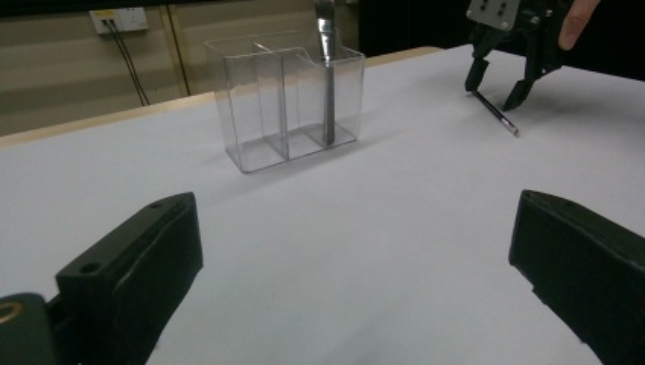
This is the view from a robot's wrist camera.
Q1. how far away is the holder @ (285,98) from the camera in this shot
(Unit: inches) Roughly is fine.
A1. roughly 11 inches

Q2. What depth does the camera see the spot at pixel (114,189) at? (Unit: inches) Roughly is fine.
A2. roughly 11 inches

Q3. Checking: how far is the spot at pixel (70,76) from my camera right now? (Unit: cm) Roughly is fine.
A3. roughly 116 centimeters

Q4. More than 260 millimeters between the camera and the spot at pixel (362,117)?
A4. yes

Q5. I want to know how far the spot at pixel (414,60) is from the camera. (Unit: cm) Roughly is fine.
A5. roughly 59 centimeters

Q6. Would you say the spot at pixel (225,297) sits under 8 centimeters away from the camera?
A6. no

